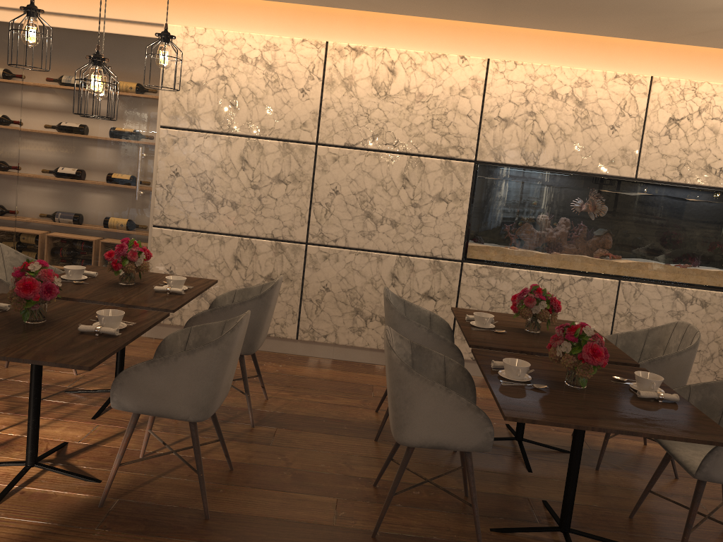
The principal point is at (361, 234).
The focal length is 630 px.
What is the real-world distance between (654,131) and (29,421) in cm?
454

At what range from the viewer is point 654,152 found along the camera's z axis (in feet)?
15.8

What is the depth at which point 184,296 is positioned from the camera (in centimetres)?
365

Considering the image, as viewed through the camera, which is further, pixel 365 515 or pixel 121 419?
pixel 121 419

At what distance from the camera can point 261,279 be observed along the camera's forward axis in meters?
5.02

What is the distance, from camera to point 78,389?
3932 millimetres

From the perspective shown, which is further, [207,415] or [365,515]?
[365,515]

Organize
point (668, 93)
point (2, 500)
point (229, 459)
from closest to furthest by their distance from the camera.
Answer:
point (2, 500)
point (229, 459)
point (668, 93)

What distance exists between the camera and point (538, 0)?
3.64 m

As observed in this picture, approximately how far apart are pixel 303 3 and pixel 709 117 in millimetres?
3173

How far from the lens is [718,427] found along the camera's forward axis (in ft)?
8.14

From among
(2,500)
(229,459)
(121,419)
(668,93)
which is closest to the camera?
(2,500)

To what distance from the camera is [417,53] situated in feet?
15.7

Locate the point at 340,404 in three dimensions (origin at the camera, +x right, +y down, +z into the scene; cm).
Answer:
(-14, 113, 417)

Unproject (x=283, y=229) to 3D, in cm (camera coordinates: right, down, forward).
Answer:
(-62, -4, 497)

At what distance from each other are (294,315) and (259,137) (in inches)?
56.7

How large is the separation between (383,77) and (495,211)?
1359 mm

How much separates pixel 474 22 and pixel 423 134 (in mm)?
923

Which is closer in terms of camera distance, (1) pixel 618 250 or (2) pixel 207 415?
(2) pixel 207 415

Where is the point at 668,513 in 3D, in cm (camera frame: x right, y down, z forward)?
(157, 143, 320)

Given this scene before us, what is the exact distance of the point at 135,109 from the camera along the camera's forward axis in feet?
16.3

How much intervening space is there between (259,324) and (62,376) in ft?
4.98

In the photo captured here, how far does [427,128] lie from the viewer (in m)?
4.85
